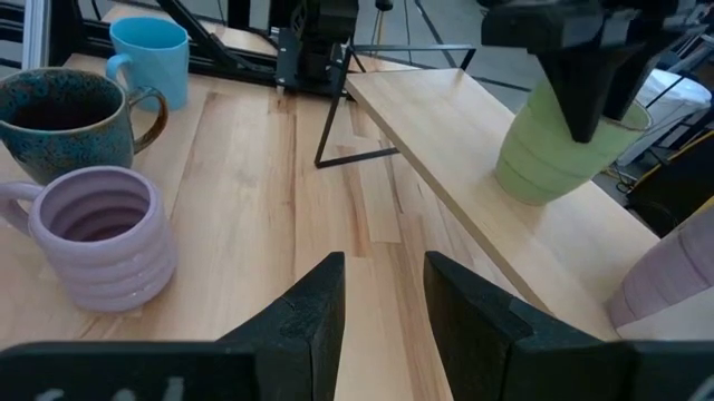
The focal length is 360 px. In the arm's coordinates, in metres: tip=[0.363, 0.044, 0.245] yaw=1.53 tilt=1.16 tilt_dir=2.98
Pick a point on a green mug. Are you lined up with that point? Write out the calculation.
Green mug: at (555, 150)
Going straight down, the gripper lands: below the image
Gap right in the image ~ 0.165 m
Gap up in the image ~ 0.168 m
Image right, in the arm's axes = (cos(yaw), sin(yaw)) = (cos(1.53), sin(1.53)) = (0.041, 0.999)
Image up, in the arm's axes = (-sin(yaw), cos(yaw)) = (-0.999, 0.041)
Move = gap right * image right + gap up * image up = 0.165 * (0.041, 0.999) + 0.168 * (-0.999, 0.041) = (-0.161, 0.172) m
Goal = tip + move = (0.363, 0.044) + (-0.161, 0.172) = (0.202, 0.216) m
Length of the move = sqrt((-0.161)**2 + 0.172**2) = 0.236 m
Lined up (within 0.02 m)? 0.236 >= 0.02, so no
